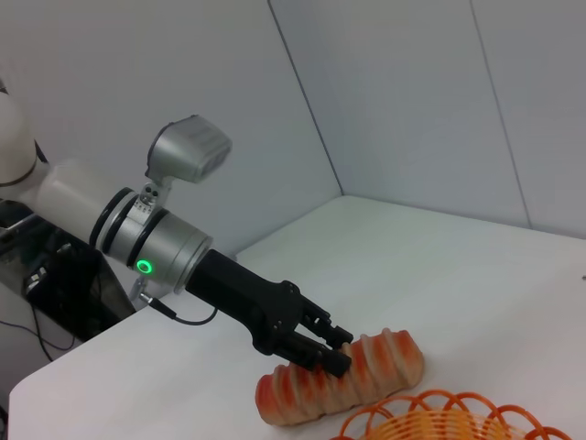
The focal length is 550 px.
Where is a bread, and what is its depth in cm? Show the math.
Position in the image: (389, 356)
Endpoints: (257, 409), (419, 350)
Apparent size = √((419 - 257)² + (409 - 350)²) = 172 px
True size ≈ 14.5 cm
Depth = focal length · true size / apparent size = 550 · 14.5 / 172 = 46.4 cm
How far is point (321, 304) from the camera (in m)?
0.661
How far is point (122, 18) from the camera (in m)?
0.806
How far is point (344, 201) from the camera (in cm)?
97.8
